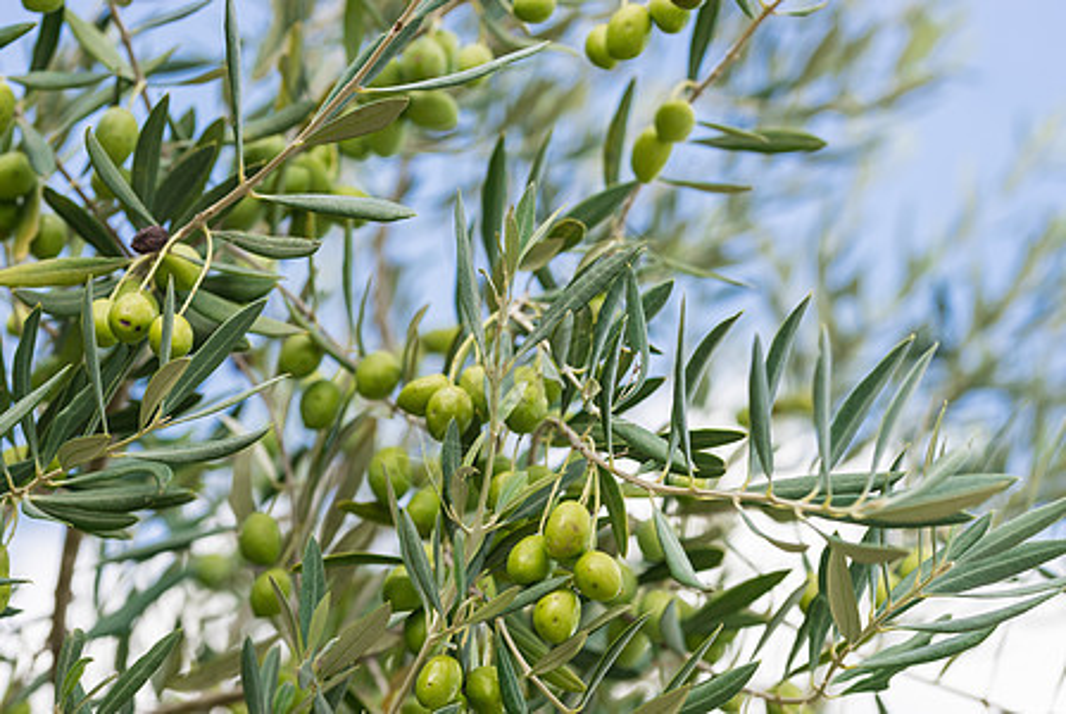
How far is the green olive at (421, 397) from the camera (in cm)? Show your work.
Edge pixels: (439, 373), (407, 413)
Physical size ≈ 2.2 cm
Size in pixels = √((439 - 407)² + (413 - 373)²) = 51 px
Focal length ≈ 2980 px
Distance from the camera = focal length × physical size / size in pixels = 2980 × 2.2 / 51 = 128.5 cm
